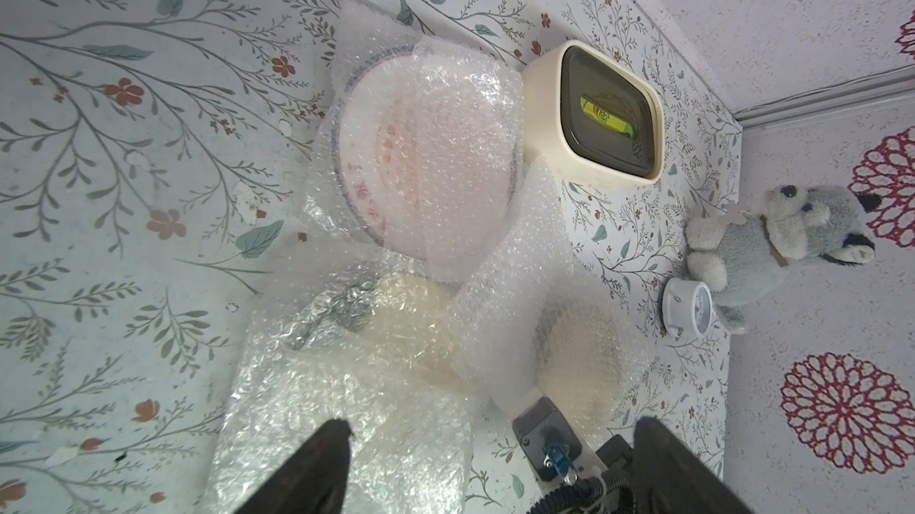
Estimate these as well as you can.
Of the sunburst plate at (420, 158) and the cream box at (604, 119), which is farther away from the fingertips on the gripper? Format: JSON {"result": "cream box"}
which way does the sunburst plate at (420, 158) need to move to get to the cream plate at (574, 353)? left or right? Format: JSON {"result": "right"}
To be placed on the cream plate at (574, 353), does the sunburst plate at (420, 158) have to go down or up in the frame? Format: JSON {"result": "down"}
